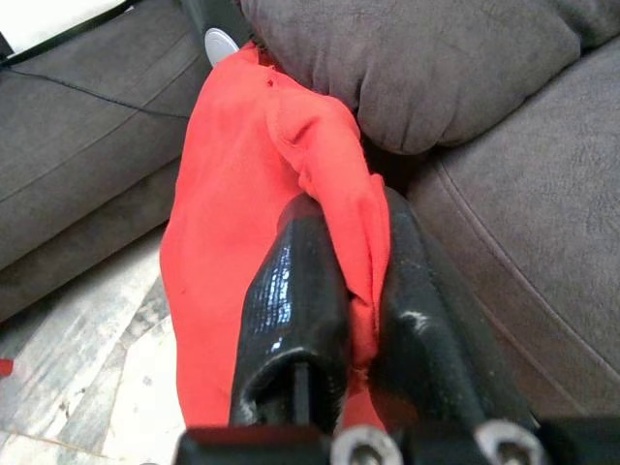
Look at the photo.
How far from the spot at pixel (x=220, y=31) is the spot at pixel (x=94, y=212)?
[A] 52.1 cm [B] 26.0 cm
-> A
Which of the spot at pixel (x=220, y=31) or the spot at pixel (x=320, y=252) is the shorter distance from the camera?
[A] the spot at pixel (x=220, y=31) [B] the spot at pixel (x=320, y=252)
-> B
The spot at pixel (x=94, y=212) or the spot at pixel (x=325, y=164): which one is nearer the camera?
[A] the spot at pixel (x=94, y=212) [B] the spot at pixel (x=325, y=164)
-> B
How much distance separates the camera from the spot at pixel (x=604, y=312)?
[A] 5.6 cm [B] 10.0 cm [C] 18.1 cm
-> C
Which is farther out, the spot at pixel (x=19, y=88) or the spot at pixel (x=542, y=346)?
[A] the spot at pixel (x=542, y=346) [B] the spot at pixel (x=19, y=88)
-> B
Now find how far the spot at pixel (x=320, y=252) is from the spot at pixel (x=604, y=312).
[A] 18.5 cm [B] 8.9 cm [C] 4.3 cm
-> A
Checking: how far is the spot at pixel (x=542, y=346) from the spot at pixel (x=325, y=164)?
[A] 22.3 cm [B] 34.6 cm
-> A
